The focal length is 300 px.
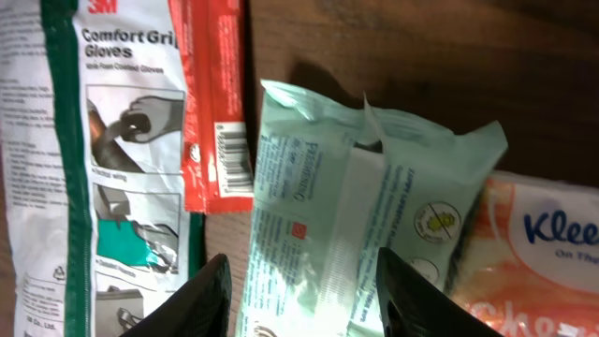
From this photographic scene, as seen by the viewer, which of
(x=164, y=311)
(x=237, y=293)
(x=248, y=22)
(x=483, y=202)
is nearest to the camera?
(x=164, y=311)

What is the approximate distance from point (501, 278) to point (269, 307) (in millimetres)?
78

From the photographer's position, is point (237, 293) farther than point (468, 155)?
Yes

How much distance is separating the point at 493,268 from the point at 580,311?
0.070 ft

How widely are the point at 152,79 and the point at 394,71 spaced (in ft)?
0.336

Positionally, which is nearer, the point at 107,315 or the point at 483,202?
the point at 483,202

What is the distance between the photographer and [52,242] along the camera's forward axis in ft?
0.554

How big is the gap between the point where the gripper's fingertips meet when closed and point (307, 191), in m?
0.028

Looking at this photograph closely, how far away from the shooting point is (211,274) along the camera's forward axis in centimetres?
7.9

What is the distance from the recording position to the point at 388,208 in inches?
3.67

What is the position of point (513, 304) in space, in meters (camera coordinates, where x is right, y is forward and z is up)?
(0.062, 0.085, -0.039)

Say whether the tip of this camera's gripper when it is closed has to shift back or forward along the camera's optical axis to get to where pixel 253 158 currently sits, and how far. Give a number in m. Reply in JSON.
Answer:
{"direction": "forward", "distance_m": 0.037}

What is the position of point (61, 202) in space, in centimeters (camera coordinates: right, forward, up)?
(-12.8, 16.4, -1.9)

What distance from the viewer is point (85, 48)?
0.140 meters

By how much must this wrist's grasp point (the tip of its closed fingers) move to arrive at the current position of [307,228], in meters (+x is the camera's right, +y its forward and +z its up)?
(0.004, 0.008, 0.014)

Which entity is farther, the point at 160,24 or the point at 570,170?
the point at 160,24

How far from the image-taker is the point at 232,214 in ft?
0.468

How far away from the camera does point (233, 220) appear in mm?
143

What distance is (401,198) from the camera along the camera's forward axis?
0.301 feet

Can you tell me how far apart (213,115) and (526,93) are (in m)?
0.112

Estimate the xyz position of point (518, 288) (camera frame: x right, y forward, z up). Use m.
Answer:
(0.063, 0.084, -0.034)

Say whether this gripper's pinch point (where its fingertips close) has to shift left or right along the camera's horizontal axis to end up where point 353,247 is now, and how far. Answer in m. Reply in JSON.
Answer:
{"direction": "right", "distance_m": 0.019}

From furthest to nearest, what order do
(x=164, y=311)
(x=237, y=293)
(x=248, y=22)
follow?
(x=237, y=293) > (x=248, y=22) > (x=164, y=311)

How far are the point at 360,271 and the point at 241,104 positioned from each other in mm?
77

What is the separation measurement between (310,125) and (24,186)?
17.4cm

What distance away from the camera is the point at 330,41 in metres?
0.118

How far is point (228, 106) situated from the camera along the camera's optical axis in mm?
121
